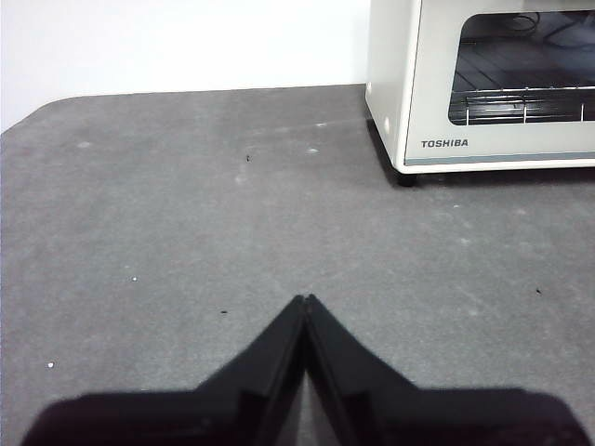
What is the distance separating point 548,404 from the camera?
54 millimetres

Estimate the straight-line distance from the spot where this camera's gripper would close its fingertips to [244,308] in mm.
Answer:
177

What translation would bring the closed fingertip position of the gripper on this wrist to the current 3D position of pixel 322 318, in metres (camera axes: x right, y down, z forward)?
(0.004, -0.005, -0.011)

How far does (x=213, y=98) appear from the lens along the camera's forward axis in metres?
0.677

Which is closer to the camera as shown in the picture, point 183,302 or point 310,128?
point 183,302

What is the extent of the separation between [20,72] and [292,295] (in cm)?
64.6

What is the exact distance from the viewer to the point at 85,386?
0.810 ft

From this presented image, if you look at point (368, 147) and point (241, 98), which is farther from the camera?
point (241, 98)

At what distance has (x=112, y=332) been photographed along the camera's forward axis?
28.0 cm

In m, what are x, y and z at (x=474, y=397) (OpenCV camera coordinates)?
(0.022, 0.023, 0.056)

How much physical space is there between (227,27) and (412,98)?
1.350ft

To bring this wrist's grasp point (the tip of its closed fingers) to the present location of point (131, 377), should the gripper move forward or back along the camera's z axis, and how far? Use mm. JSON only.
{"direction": "forward", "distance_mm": 127}

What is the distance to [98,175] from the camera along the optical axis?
46.6cm

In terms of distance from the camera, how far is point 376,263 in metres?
0.328

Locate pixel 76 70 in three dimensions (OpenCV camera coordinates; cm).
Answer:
(-36.3, -24.5, 67.6)

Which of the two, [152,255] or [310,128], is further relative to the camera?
[310,128]

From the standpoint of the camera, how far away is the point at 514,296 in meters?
0.294

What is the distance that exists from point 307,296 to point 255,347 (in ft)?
0.678

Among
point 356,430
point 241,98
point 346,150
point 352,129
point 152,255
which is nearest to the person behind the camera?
point 356,430

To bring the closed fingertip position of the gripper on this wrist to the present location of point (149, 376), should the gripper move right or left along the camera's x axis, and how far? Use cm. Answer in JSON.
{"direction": "left", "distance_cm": 9.2}

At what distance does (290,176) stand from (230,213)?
0.090m

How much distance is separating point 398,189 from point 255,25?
15.51 inches

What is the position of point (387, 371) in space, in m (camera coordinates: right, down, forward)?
(0.017, 0.030, 0.085)

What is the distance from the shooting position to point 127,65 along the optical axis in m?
0.676

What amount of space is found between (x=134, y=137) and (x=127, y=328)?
1.119 ft

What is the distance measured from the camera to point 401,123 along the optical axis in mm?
372

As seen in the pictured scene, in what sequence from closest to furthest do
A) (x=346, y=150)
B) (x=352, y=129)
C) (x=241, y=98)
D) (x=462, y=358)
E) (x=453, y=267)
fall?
(x=462, y=358), (x=453, y=267), (x=346, y=150), (x=352, y=129), (x=241, y=98)
